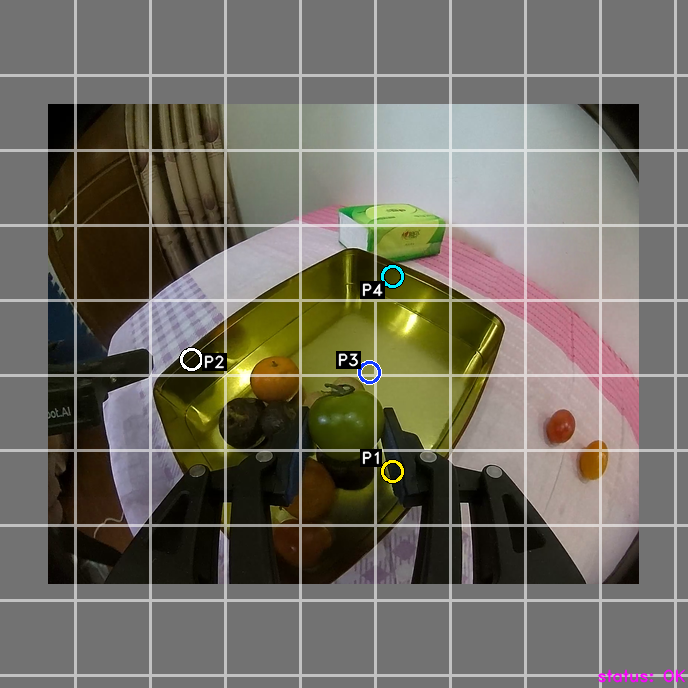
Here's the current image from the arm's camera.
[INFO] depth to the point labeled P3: 7.4 in
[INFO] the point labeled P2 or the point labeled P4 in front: the point labeled P2
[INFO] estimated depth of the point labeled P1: 3.2 in
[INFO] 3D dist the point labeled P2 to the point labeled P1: 6.3 in
